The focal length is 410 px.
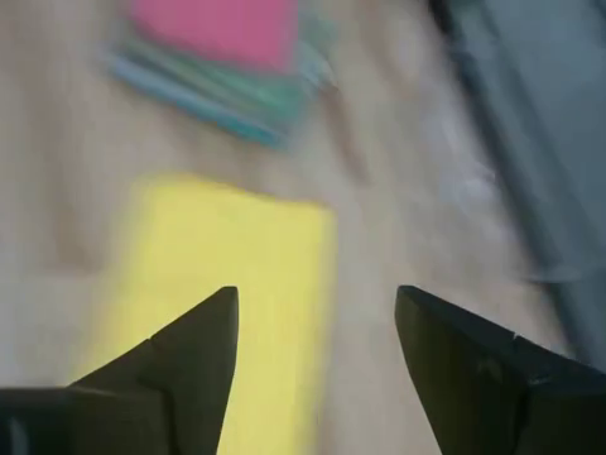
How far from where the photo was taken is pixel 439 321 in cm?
8.4

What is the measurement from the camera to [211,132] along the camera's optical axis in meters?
0.415

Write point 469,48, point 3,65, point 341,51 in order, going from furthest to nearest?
point 469,48 > point 341,51 > point 3,65

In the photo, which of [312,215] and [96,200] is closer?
[96,200]

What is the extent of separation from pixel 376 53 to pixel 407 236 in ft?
0.792

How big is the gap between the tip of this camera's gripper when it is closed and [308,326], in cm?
30.2

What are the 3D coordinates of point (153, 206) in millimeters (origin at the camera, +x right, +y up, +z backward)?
(-139, 19, -372)

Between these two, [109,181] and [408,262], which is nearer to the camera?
[109,181]

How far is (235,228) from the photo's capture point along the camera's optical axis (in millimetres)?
398

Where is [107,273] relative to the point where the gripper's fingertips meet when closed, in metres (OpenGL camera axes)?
(-0.172, -0.021, -0.233)

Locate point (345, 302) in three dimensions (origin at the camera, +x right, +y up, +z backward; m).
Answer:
(0.043, -0.077, -0.423)

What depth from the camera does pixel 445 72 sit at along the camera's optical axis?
56.9cm

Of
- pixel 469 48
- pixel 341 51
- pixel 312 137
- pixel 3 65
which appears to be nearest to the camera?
pixel 3 65

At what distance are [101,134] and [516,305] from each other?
502 millimetres

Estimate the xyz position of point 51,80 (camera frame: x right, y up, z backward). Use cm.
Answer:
(-23.3, 13.6, -36.5)

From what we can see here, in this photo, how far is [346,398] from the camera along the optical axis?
0.397 meters

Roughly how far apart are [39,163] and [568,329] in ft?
2.020

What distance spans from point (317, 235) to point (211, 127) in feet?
0.513

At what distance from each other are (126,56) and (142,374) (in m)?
0.417

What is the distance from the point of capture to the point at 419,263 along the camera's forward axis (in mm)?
471

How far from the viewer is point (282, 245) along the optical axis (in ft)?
1.352

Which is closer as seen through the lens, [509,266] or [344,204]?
[344,204]

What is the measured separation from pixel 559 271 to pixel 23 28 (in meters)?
0.656

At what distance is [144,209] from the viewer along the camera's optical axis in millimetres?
369

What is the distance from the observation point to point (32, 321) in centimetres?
31.2

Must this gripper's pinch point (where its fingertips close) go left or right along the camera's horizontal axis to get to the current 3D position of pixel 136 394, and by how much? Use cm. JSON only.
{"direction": "left", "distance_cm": 2.5}

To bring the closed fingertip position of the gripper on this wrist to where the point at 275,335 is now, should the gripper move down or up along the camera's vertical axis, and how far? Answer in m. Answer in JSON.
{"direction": "down", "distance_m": 0.083}
